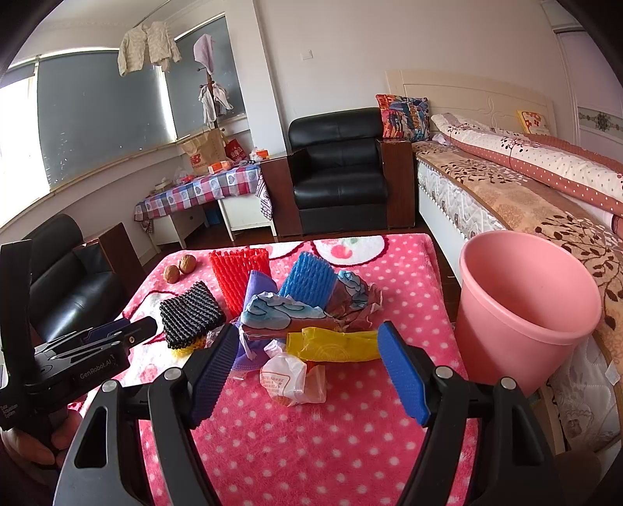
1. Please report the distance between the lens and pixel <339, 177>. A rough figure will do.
1379 millimeters
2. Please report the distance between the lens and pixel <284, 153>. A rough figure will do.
1590 millimeters
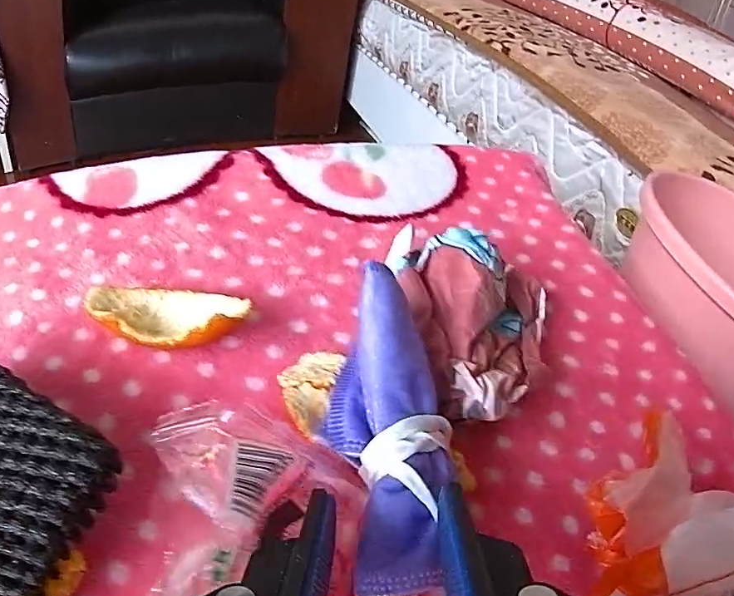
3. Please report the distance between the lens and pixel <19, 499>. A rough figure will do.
107 millimeters
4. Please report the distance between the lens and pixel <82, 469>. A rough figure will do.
116 millimeters
